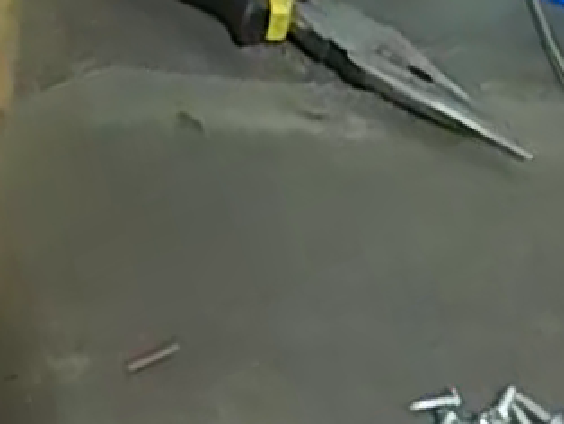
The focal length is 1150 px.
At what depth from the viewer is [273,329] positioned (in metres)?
0.327

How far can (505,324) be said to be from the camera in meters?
0.343

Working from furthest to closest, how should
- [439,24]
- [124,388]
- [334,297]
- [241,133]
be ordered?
[439,24] > [241,133] > [334,297] > [124,388]

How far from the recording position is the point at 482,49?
1.410 feet

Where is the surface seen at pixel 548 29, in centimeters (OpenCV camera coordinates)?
(10.0, -6.9, 44.3)

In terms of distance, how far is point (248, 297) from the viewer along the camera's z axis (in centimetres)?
33.2

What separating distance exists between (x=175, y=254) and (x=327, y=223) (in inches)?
1.98

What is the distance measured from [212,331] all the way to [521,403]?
85 millimetres

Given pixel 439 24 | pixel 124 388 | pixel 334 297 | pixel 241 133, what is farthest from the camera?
pixel 439 24

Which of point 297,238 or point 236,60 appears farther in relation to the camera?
point 236,60

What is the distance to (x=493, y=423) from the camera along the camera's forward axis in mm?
314

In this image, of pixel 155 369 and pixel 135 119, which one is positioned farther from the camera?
pixel 135 119

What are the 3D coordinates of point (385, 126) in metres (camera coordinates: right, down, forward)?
(0.034, -0.029, 0.387)

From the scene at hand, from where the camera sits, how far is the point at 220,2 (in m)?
0.410

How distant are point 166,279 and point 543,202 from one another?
0.424ft

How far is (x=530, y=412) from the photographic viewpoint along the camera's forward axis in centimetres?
32.0

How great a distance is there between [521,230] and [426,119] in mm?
49

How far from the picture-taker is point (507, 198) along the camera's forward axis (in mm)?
377

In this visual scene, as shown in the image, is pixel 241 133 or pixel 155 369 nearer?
pixel 155 369

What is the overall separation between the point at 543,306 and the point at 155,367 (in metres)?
0.118

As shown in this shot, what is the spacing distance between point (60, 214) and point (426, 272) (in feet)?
0.363

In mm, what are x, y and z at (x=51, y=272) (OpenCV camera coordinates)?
(-65, 17, 323)

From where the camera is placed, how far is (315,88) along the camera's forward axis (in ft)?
1.298
